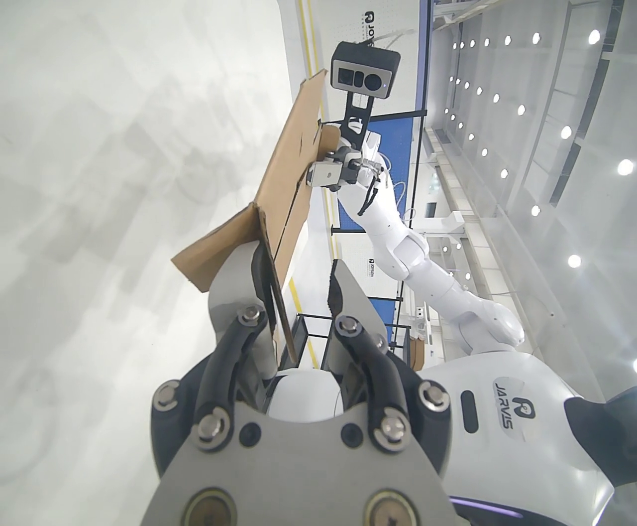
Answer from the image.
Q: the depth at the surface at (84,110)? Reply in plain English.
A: From the lens, the surface at (84,110) is about 17.3 cm away.
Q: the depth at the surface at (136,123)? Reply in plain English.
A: From the lens, the surface at (136,123) is about 21.7 cm away.
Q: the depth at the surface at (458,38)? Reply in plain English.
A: From the lens, the surface at (458,38) is about 489.8 cm away.
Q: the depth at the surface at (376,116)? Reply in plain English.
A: From the lens, the surface at (376,116) is about 256.0 cm away.
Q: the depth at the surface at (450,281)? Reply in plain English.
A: From the lens, the surface at (450,281) is about 54.9 cm away.
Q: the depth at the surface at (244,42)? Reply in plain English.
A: From the lens, the surface at (244,42) is about 36.8 cm away.
